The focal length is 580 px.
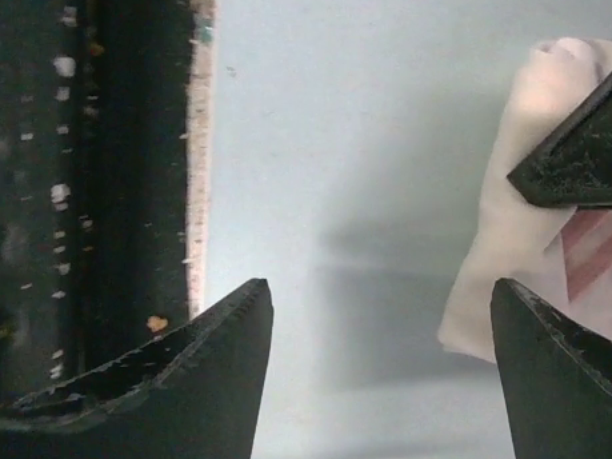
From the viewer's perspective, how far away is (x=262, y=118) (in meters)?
0.166

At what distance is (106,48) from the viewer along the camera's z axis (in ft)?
0.524

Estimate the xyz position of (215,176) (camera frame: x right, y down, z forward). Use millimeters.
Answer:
(-25, -15, 167)

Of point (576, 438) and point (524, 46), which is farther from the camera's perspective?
point (524, 46)

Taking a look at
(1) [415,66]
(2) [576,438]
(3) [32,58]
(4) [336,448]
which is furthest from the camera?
(4) [336,448]

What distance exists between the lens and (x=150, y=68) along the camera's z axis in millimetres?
163

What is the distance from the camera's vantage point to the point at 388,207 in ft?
0.588

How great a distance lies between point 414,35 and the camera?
0.555ft

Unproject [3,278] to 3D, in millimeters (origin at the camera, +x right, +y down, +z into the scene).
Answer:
(-78, 13, 160)

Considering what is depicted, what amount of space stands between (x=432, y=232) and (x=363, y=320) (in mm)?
36

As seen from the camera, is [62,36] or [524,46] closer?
[62,36]

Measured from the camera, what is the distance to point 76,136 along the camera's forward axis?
160 millimetres

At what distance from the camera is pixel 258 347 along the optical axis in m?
0.130

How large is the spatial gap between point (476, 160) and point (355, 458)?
10.8cm

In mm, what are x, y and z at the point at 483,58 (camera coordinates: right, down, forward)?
(56, -54, 175)

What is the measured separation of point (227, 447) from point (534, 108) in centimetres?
13.1

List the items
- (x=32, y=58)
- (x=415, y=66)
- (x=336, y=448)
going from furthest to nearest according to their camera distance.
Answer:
(x=336, y=448), (x=415, y=66), (x=32, y=58)

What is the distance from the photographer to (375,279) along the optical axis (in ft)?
0.602

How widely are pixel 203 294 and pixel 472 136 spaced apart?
9.7cm

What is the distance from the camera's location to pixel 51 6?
0.149m

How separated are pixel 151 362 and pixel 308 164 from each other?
92 mm

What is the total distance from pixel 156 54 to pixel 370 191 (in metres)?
0.072

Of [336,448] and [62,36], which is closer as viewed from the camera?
[62,36]
